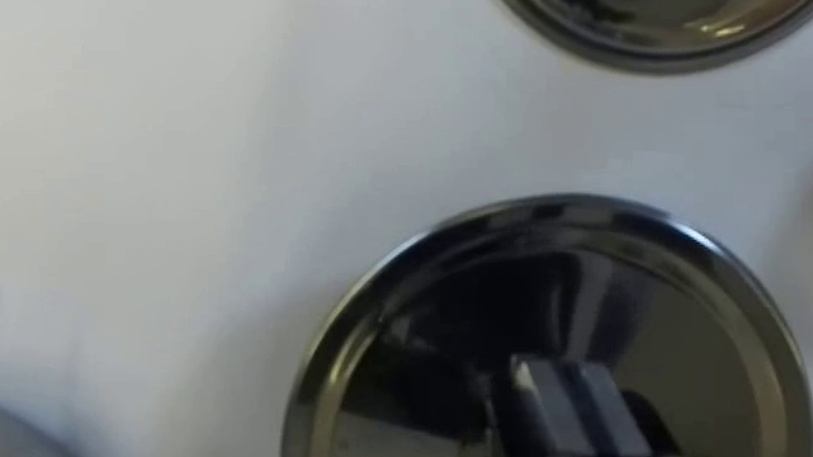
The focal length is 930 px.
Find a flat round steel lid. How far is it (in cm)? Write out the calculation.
Position in the image: (699, 316)
Edges: (295, 382), (792, 334)
Apparent size = √((792 − 295)² + (382 − 334)²) = 499 px
Real size ≈ 9.6 cm
Depth = focal length × real size / apparent size = 930 × 9.6 / 499 = 17.9 cm
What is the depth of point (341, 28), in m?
0.18
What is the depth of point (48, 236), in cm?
18.7
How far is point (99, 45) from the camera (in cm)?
18.0
